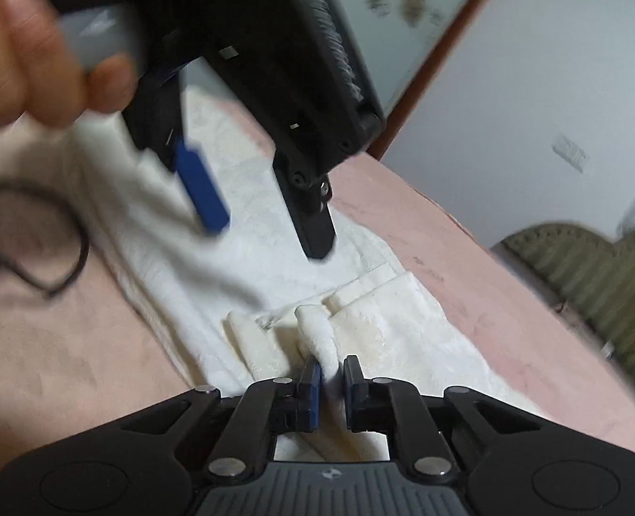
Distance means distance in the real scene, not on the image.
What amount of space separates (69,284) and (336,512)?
168 mm

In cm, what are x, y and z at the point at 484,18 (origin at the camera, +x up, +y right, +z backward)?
(127.3, 83.6, -135.2)

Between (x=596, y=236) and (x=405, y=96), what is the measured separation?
3.711 feet

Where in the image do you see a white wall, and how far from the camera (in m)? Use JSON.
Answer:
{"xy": [545, 84], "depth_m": 1.243}

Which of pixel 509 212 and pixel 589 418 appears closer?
pixel 589 418

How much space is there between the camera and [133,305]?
156mm

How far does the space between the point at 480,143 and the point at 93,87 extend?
1.682 m

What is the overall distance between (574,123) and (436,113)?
2.279 ft

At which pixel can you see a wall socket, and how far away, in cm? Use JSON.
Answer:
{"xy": [569, 152], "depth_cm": 122.2}

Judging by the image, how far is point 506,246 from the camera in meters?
1.412

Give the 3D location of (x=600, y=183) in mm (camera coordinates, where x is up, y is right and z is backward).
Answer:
(364, 1240, -1147)

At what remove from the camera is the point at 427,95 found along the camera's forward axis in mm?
1589

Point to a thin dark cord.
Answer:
(83, 242)

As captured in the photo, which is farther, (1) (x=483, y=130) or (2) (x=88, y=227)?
(1) (x=483, y=130)

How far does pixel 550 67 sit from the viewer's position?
121.3 centimetres

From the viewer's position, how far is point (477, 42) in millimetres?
1402

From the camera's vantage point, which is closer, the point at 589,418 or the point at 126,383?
the point at 126,383

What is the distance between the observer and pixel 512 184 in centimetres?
139.5

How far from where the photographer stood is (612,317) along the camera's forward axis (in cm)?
109.8

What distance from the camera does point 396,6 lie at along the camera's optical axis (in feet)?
3.631
